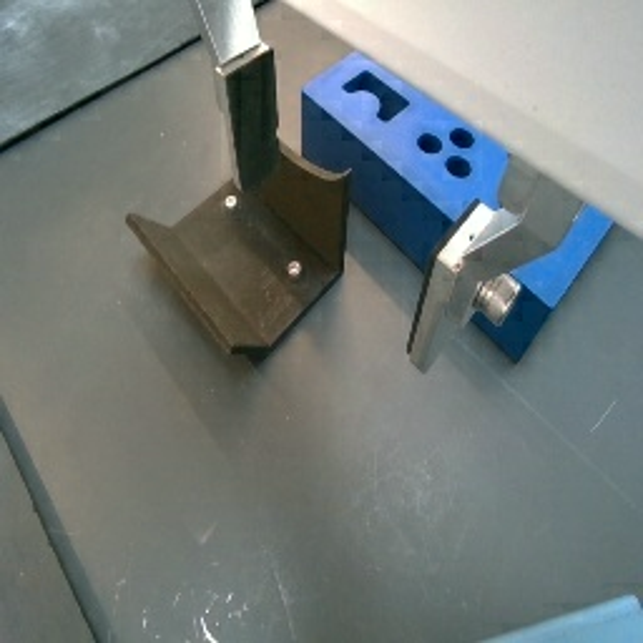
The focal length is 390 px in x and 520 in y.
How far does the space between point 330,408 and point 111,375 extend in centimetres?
14.9

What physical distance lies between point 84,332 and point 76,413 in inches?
1.89

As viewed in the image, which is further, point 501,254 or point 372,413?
point 372,413

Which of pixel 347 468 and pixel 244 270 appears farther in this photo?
pixel 244 270

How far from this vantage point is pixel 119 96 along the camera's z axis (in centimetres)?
40.4

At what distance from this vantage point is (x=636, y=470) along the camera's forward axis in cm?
24.0

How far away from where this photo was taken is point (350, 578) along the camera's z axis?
0.213 meters

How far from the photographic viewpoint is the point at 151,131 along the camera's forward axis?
37.9 centimetres

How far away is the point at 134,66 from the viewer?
1.361 ft

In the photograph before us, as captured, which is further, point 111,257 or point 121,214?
point 121,214

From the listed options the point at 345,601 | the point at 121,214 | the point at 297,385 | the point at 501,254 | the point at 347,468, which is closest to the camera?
the point at 501,254

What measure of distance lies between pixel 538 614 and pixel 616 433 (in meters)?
0.108

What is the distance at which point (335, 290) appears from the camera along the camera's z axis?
298 mm

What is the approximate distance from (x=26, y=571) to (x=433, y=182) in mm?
296

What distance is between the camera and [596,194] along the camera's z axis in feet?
0.207

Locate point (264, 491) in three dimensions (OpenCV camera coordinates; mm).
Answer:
(-29, 76, 233)

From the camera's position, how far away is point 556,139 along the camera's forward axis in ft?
0.211

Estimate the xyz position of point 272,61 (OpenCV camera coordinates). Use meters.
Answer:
(-0.016, -0.074, 0.147)

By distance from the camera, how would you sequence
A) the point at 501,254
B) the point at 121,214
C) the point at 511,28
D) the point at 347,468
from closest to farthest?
the point at 511,28, the point at 501,254, the point at 347,468, the point at 121,214

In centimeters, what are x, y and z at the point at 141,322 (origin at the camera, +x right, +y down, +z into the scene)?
(-12.5, 0.1, 28.4)

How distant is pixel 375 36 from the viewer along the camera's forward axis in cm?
7.8

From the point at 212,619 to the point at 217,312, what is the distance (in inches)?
5.16

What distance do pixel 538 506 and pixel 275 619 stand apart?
6.30 inches
